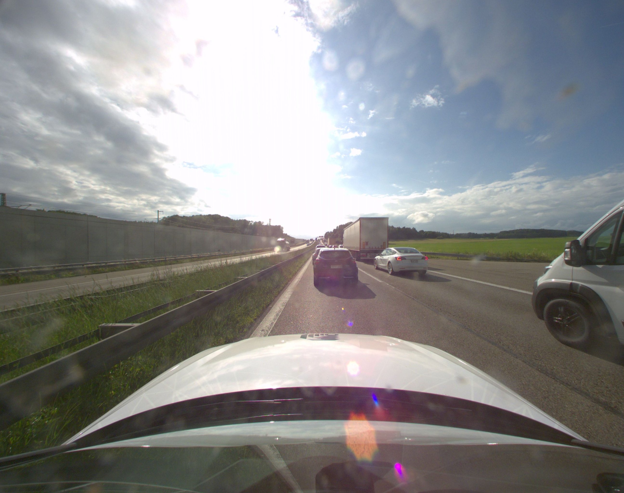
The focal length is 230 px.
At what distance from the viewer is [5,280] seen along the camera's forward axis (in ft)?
45.8

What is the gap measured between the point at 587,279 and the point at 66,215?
1368 inches

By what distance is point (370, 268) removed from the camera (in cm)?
1524

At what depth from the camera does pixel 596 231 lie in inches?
126

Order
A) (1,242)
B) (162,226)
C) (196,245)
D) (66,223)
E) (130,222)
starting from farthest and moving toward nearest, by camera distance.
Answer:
(196,245)
(162,226)
(130,222)
(66,223)
(1,242)

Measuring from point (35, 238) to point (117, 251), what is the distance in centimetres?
835

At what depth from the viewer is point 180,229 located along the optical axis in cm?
4198

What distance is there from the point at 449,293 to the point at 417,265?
4.20 meters

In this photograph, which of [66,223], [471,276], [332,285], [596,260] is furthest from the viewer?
[66,223]

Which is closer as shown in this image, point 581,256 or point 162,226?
point 581,256

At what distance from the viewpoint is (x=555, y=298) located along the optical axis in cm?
365

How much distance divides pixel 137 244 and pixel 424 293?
122ft

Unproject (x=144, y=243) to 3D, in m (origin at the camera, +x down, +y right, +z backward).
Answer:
(-0.25, -24.39, -33.14)

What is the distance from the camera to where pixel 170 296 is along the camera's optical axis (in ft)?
12.8

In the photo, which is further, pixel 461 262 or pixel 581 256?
pixel 461 262

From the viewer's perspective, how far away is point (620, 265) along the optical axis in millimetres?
2862

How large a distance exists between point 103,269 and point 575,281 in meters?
27.5

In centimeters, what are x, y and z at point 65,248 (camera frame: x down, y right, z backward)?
(34, -2457, -2290)

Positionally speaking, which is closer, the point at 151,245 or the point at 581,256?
the point at 581,256

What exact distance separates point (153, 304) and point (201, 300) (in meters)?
0.76

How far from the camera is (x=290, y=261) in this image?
1597 centimetres

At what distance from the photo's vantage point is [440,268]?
1465cm

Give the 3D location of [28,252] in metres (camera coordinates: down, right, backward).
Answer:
(0.58, -24.51, -19.88)
